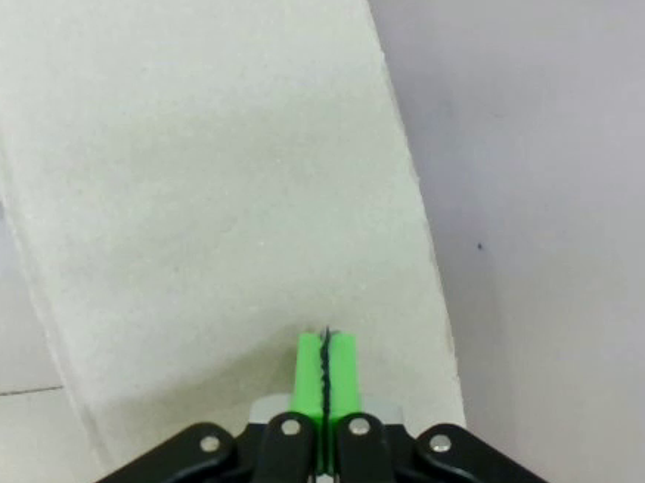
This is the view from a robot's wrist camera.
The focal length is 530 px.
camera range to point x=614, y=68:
22.0 cm
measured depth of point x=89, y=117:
12.5 cm
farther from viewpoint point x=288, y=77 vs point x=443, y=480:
point x=288, y=77
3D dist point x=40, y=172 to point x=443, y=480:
12.1 cm
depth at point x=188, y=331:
13.7 cm
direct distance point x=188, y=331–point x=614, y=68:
22.5 cm
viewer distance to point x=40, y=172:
12.5 cm
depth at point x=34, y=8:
11.8 cm
